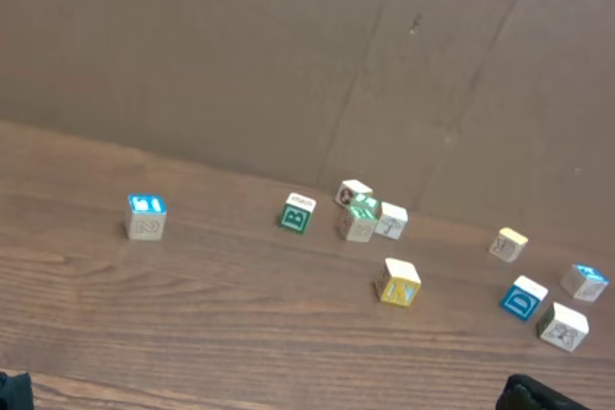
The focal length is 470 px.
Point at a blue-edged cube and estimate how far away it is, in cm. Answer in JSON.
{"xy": [525, 296], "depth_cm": 47.6}
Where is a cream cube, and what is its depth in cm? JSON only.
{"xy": [560, 326], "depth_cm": 44.6}
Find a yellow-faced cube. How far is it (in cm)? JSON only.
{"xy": [399, 281], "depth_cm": 43.6}
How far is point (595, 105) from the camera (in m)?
0.59
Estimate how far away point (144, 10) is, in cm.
53.6
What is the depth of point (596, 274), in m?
0.54
